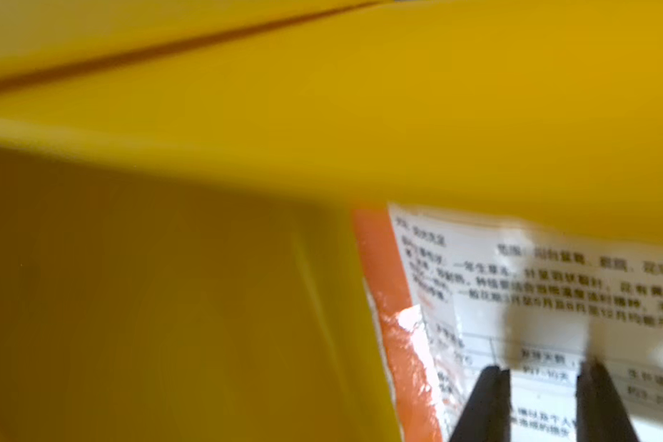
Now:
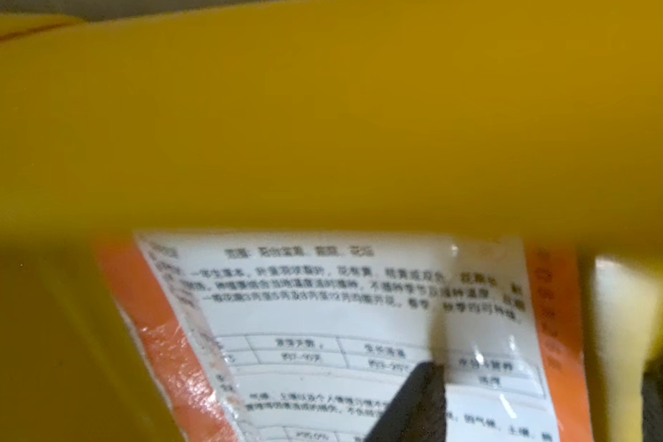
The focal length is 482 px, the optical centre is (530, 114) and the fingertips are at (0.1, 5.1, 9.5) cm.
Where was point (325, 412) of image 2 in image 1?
[554, 435]
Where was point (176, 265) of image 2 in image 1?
[438, 253]
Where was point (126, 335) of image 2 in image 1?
[366, 316]
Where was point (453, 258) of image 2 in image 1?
out of view
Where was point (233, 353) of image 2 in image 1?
[472, 354]
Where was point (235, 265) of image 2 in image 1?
[503, 263]
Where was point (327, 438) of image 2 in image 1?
out of view
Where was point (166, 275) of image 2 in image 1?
[419, 261]
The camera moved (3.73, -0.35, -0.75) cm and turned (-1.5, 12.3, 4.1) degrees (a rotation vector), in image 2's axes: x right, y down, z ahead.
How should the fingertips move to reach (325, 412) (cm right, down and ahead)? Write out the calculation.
In image 1: (554, 435)
Lens distortion: small
With the camera's turn undone = (554, 435) rotated by (1.5, -12.3, -4.1) degrees = (473, 421)
Parallax in x = 473 - 325 = 148 px
Pixels from centre = 473 - 530 = -57 px
Depth = (focal length * move right - pixels from centre * move ahead) / parallax = (482 * 3.73 - (-57) * (-0.75)) / 148 = (1797.86 - 42.75) / 148 = 1755.11 / 148 = 11.9 cm
Right of the camera ~ -5.1 cm
Down from the camera ~ 6.9 cm
From the fingertips = (right, down, depth) - fingertips = (-5.1, 6.9, 11.9) - (0.1, 5.1, 9.5) = (-5.2, 1.8, 2.4) cm
Would closing now pinch that exact spot? no
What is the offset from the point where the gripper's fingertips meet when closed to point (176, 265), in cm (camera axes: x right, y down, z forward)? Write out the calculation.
In image 1: (438, 253)
Lens distortion: small
With the camera's turn undone = (438, 253) rotated by (1.5, -12.3, -4.1) degrees = (336, 258)
Parallax in x = 336 - 176 = 160 px
Pixels from centre = 336 - 530 = -194 px
Depth = (focal length * move right - pixels from centre * move ahead) / parallax = (482 * 3.73 - (-194) * (-0.75)) / 160 = (1797.86 - 145.5) / 160 = 1652.36 / 160 = 10.3 cm
Right of the camera ~ -7.6 cm
Down from the camera ~ 3.0 cm
From the fingertips = (right, down, depth) - fingertips = (-7.6, 3.0, 10.3) - (0.1, 5.1, 9.5) = (-7.7, -2.1, 0.8) cm
Would closing now pinch that exact spot? no
